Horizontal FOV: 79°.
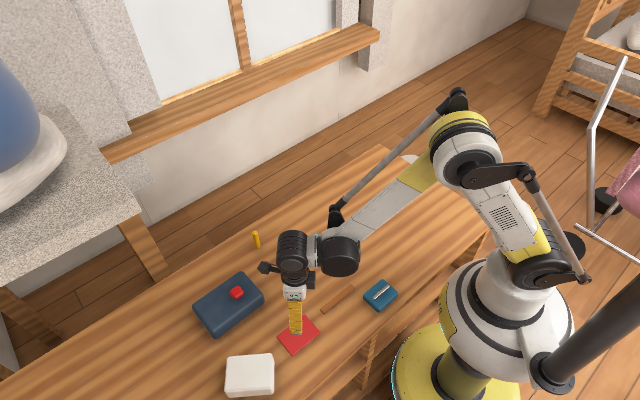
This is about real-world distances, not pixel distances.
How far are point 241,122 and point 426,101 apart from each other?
1563 mm

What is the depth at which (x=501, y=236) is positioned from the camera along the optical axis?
747mm

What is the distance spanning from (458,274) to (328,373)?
1.462ft

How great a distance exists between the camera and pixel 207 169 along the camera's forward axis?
2369 mm

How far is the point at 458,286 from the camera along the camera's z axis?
41.31 inches

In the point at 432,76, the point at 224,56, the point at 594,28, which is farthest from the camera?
the point at 594,28

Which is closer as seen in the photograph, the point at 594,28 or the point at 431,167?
the point at 431,167

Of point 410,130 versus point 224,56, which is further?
point 410,130

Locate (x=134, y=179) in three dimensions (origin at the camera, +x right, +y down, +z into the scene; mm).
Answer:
(-869, -96, 1836)

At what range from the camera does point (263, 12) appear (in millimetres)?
1929

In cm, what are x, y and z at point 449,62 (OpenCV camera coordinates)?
(116.3, -123.5, 352.1)

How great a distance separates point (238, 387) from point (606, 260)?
2.074m

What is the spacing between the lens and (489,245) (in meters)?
2.178

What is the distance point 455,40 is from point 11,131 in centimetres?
344.9

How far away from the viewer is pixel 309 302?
1.180 meters

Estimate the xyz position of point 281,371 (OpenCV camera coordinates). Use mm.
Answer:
(-103, 458, 1047)

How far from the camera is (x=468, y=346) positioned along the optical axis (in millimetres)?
979

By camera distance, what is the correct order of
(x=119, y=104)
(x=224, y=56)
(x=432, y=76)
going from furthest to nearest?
(x=432, y=76) > (x=224, y=56) > (x=119, y=104)

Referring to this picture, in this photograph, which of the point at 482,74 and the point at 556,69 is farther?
the point at 482,74

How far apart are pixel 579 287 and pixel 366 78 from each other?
74.71 inches

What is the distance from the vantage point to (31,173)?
958 millimetres

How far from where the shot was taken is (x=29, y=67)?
1.321 metres

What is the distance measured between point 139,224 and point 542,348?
1.082m
